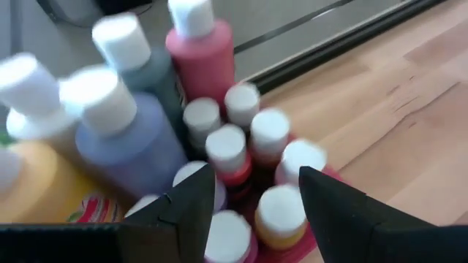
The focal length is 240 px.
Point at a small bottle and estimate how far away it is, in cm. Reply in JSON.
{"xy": [127, 142], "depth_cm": 12.0}
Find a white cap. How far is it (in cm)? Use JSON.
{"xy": [119, 39], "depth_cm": 13.3}
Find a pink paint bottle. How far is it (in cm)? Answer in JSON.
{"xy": [199, 39], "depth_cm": 16.4}
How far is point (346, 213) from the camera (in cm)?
6.8
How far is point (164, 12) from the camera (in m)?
2.14
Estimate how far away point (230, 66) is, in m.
0.19
